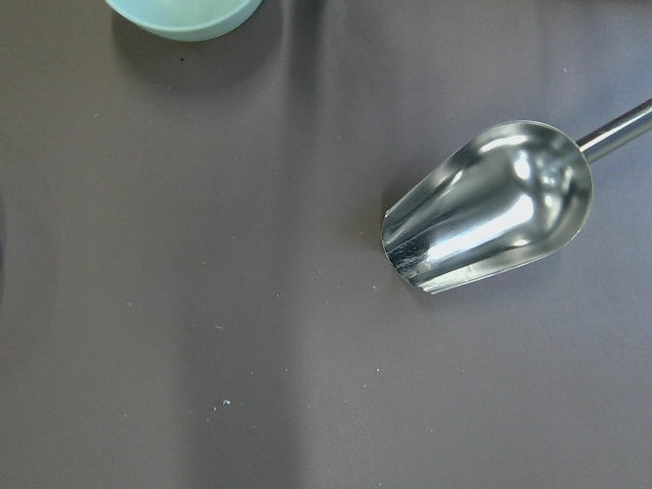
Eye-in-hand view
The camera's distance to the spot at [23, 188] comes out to 37.1 centimetres.
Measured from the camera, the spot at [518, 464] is 35.6 centimetres away.
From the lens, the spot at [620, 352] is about 35.7 centimetres away.
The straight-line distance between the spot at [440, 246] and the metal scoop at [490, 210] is 4.4 centimetres.
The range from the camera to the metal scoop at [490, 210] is 34.1 centimetres.
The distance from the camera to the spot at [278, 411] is 36.1 centimetres.
